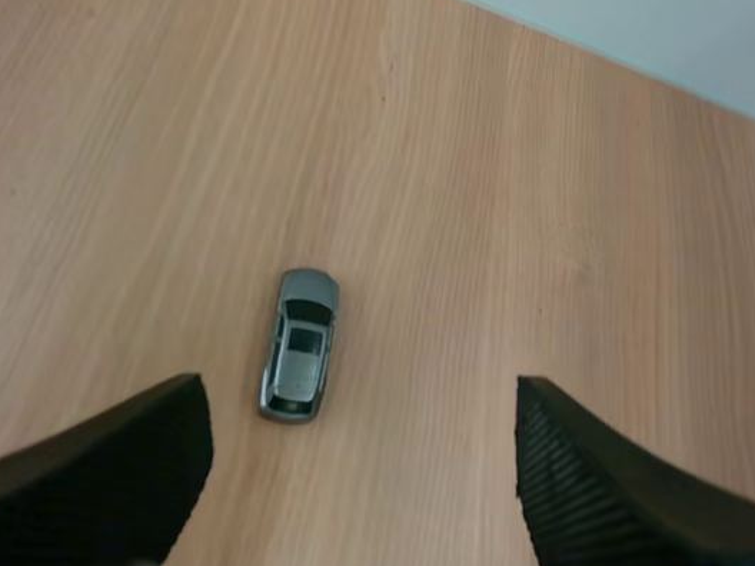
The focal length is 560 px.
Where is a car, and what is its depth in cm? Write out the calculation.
Location: (293, 383)
Endpoints: (285, 420), (315, 270)
Apparent size = sqrt((315 - 285)^2 + (420 - 270)^2) = 153 px
Real size ≈ 6.6 cm
Depth = focal length * real size / apparent size = 560 * 6.6 / 153 = 24.2 cm
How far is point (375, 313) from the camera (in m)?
0.269
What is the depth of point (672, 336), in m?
0.328
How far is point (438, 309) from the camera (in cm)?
28.1
